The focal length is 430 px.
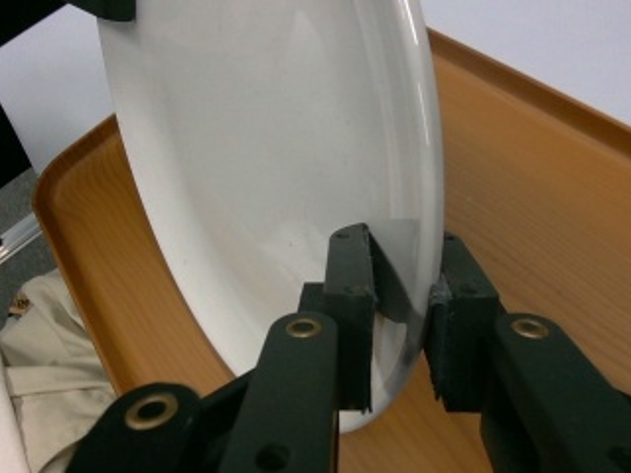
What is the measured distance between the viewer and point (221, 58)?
0.155 m

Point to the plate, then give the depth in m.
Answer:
(273, 148), 0.143 m

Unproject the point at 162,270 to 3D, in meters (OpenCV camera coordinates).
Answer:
(-0.086, 0.020, 0.253)

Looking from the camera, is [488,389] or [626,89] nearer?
[488,389]

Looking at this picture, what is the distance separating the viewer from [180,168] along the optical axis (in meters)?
0.205

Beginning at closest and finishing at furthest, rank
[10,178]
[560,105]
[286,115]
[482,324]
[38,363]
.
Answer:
[482,324], [286,115], [560,105], [38,363], [10,178]

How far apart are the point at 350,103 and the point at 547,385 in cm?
6.8

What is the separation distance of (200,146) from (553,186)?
166mm

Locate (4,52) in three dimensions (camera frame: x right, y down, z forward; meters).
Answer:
(-0.304, -0.182, 0.448)

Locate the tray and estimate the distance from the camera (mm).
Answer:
(608, 215), 185 mm

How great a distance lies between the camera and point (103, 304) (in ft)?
0.842

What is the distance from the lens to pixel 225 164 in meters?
0.177

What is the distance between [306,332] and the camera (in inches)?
2.72

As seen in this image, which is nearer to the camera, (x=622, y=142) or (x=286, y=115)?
(x=286, y=115)

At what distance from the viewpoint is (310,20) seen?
10.2 cm

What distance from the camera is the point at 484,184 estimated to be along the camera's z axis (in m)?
0.212

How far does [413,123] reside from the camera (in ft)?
0.234

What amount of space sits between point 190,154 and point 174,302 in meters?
0.087
